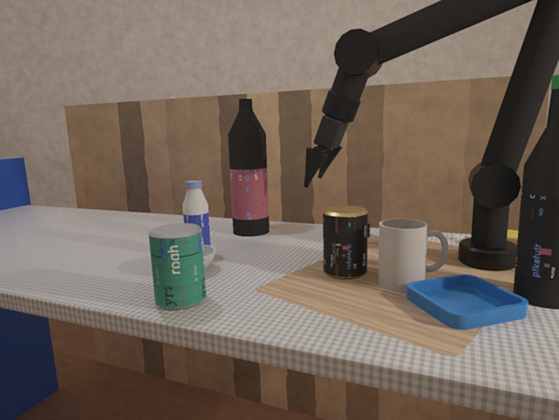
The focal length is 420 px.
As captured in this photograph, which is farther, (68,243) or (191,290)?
(68,243)

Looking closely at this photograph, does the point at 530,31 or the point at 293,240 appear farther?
the point at 293,240

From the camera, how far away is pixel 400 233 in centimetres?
60.4

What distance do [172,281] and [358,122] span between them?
0.805 m

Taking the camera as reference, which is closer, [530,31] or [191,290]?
[191,290]

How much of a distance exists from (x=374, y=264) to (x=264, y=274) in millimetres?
198

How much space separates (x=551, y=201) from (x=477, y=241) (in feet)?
0.656

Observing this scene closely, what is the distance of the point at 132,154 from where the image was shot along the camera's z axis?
1538mm

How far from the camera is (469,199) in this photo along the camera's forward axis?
1117mm

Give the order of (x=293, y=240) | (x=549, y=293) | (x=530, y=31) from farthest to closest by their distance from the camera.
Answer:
(x=293, y=240) → (x=530, y=31) → (x=549, y=293)

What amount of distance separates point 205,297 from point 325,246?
21.3cm

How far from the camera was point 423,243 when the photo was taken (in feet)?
2.007

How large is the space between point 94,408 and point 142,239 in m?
0.932

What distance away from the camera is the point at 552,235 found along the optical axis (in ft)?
1.756

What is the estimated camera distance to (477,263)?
0.703 meters

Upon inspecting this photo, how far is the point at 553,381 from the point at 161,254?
18.37 inches

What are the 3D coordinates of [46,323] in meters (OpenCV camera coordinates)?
(-0.884, 0.431, 1.578)

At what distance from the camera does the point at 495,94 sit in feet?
3.434

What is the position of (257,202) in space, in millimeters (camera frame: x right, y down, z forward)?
(-50, -17, 953)

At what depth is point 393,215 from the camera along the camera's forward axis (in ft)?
3.954

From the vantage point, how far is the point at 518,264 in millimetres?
579

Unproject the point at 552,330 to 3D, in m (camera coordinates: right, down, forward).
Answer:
(0.325, 0.144, 0.496)

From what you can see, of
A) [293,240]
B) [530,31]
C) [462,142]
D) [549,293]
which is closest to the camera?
[549,293]
